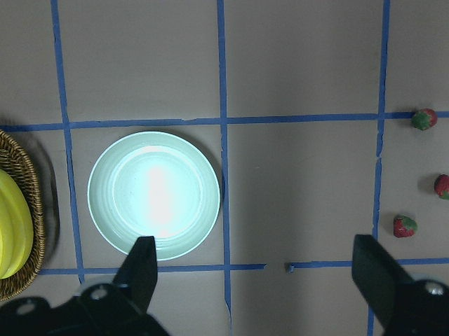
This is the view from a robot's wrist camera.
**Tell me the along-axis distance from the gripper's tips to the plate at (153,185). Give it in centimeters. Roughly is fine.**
33 centimetres

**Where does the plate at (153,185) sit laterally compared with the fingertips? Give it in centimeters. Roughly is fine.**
14 centimetres left

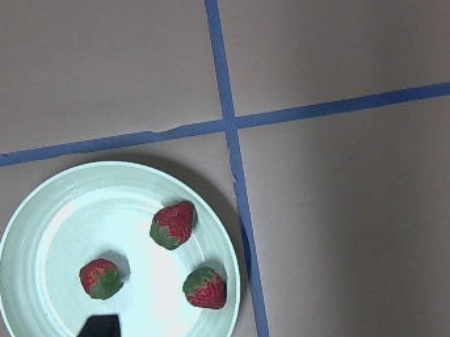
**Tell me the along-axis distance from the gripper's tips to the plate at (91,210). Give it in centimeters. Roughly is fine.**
33 centimetres

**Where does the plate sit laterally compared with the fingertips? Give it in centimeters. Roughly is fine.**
16 centimetres left

